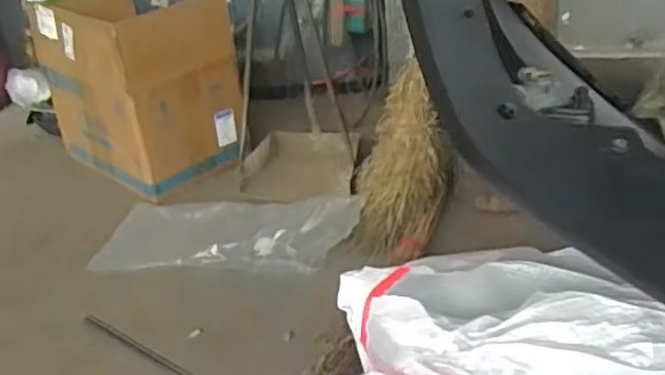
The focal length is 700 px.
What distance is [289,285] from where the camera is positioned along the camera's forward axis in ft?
4.54

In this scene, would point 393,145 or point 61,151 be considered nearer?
point 393,145

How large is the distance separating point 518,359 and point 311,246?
0.55m

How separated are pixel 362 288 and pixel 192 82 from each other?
35.53 inches

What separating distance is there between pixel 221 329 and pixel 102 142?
787mm

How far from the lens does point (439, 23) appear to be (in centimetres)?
70.2

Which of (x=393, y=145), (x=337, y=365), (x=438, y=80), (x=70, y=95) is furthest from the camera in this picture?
(x=70, y=95)

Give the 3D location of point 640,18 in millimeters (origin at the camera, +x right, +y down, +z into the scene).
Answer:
(1077, -590, 2452)

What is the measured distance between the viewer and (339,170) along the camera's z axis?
182.2 cm

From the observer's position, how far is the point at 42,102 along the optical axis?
2.33 metres

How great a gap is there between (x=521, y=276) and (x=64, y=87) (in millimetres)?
1348

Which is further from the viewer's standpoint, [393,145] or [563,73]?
[393,145]

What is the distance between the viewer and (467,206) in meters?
1.61

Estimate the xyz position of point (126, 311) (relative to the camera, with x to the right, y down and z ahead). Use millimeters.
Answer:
(-393, 236, 1331)

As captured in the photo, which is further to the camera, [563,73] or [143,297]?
[143,297]

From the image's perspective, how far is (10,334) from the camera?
124.8 centimetres

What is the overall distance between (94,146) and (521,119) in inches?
57.37

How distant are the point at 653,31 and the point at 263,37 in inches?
53.66

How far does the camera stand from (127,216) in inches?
66.99

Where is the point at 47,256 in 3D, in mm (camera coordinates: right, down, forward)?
(-636, 154, 1557)

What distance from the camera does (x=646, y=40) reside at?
2.47m

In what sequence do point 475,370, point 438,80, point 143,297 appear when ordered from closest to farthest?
1. point 438,80
2. point 475,370
3. point 143,297

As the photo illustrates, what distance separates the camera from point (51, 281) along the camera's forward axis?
1435 mm
